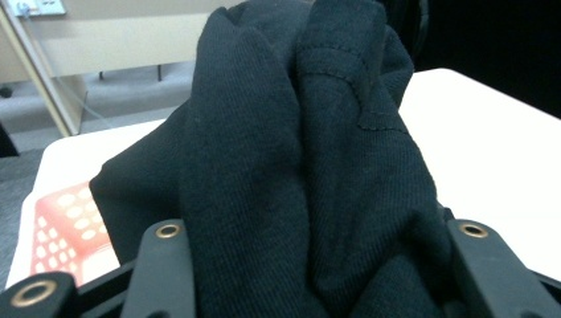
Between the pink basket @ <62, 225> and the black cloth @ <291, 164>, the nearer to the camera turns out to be the black cloth.
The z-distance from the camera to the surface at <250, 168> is 6.2cm.
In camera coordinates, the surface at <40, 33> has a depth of 136.3cm.
